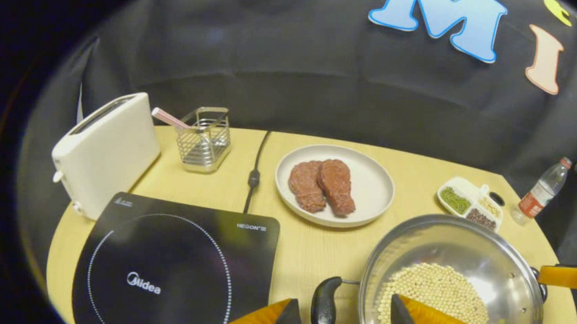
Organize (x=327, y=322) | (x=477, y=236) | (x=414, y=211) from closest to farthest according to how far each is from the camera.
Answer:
(x=327, y=322) → (x=477, y=236) → (x=414, y=211)

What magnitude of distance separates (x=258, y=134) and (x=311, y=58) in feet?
0.84

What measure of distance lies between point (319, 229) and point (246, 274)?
152 mm

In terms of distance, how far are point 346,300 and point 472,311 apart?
7.78 inches

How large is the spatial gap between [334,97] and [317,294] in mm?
519

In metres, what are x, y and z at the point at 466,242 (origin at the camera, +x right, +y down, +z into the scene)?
(0.260, 0.131, 0.225)

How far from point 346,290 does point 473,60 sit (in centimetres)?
70.0

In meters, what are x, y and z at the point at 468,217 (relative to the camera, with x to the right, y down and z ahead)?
(0.356, 0.115, 0.315)

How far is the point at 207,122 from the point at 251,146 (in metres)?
0.12

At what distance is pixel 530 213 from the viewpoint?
275 mm

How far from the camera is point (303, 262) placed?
26.5cm

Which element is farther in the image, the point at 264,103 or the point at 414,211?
the point at 264,103

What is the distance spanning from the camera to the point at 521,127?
1.425 feet

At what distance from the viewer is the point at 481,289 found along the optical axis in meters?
0.18

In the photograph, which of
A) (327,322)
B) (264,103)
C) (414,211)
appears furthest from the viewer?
(264,103)

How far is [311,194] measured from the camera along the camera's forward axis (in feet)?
1.17

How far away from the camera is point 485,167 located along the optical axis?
57.0 cm

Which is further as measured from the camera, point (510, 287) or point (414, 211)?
point (414, 211)

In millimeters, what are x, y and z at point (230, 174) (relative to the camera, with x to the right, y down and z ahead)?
(-116, 25, 424)

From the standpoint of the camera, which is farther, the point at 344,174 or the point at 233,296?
the point at 344,174

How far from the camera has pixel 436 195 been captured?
396 mm

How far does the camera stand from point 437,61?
428 millimetres

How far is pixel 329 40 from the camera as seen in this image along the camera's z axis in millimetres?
458
